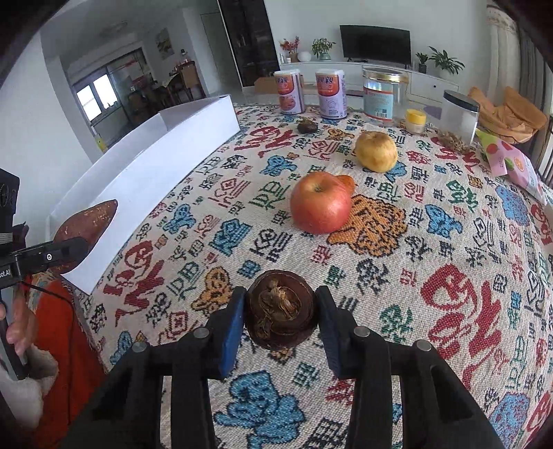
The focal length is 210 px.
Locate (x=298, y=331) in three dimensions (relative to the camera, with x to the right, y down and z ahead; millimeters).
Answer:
(9, 46, 97)

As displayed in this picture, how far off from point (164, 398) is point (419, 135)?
0.596 m

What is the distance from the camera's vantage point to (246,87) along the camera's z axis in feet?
9.229

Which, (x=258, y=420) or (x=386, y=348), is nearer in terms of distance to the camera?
(x=386, y=348)

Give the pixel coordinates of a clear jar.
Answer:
(382,97)

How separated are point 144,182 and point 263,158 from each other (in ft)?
0.708

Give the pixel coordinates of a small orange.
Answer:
(347,180)

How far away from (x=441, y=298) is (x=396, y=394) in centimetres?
10.2

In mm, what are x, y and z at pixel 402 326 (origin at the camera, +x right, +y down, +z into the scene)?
(110, 80, 157)

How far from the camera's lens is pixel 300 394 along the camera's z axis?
14.0 cm

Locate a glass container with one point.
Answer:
(460, 115)

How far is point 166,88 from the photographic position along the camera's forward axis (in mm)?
2903

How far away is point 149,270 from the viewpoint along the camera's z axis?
251mm

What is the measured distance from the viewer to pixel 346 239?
225mm

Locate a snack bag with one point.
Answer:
(511,162)

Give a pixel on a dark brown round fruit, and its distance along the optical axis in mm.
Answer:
(280, 313), 99 mm

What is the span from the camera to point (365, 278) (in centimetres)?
19.5

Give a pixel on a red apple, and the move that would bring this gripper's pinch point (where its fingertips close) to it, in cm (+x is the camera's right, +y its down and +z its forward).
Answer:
[320,202], offset (3.8, -7.0, 7.0)

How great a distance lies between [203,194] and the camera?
32.8 cm

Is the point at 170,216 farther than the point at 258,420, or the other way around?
the point at 170,216

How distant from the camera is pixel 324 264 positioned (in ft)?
0.697

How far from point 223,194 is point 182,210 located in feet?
0.237

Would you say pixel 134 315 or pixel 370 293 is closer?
pixel 370 293
